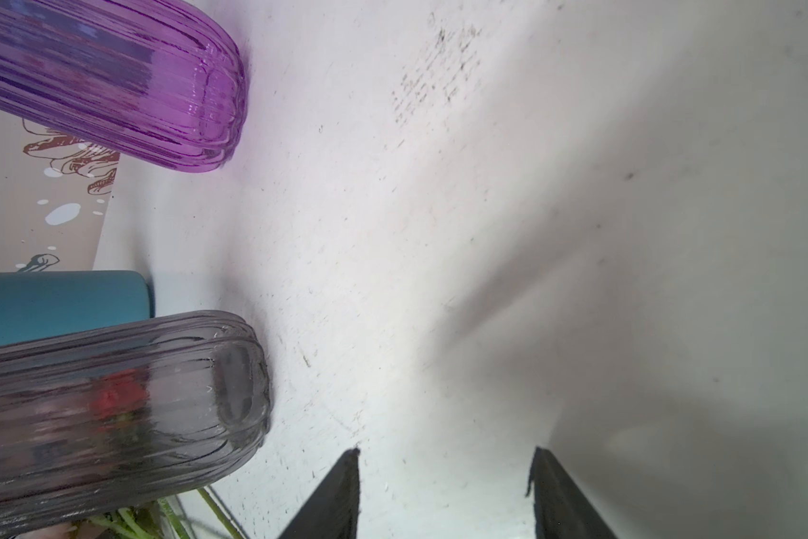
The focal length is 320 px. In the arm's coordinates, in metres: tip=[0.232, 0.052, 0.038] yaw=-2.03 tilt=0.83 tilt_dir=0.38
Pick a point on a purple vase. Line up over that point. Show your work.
Purple vase: pixel (122, 72)
Where the gripper would land: (489, 436)
Offset right in the picture ≈ -0.203 m
Offset up in the picture ≈ 0.172 m
Picture right, in the arm's axes = (cos(yaw), sin(yaw)) = (cos(-2.03), sin(-2.03)) = (-0.443, -0.896)
Picture up, in the arm's axes = (-sin(yaw), cos(yaw)) = (0.896, -0.443)
Move = offset right × picture right + offset up × picture up = -0.203 × (-0.443, -0.896) + 0.172 × (0.896, -0.443) = (0.244, 0.106) m
Target = tip + move = (0.232, 0.052) + (0.244, 0.106) = (0.476, 0.158) m
Distance to move = √(0.244² + 0.106²) = 0.266 m
Lined up to begin with (within 0.02 m)? 0.266 ≥ 0.02, so no
